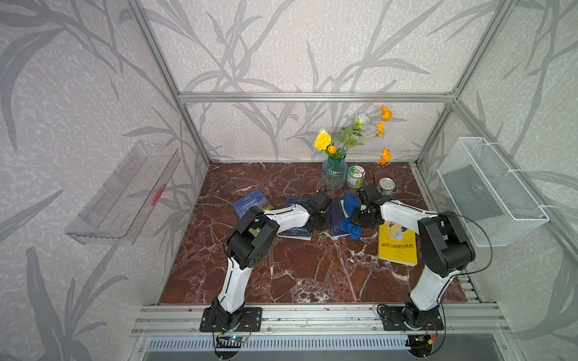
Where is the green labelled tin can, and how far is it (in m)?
(356, 173), 1.068 m
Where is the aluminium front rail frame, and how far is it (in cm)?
(462, 320), 77.3 cm
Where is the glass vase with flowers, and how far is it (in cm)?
(334, 170), 104.2 cm
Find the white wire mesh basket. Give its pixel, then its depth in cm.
(507, 215), 60.1 cm
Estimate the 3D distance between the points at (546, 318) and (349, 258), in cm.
57.4
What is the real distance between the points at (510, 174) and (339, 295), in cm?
68.7
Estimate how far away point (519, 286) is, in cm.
70.2
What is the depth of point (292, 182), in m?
1.151
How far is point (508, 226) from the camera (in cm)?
61.5
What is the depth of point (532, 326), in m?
0.666
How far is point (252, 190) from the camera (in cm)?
110.8
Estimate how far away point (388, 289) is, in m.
0.819
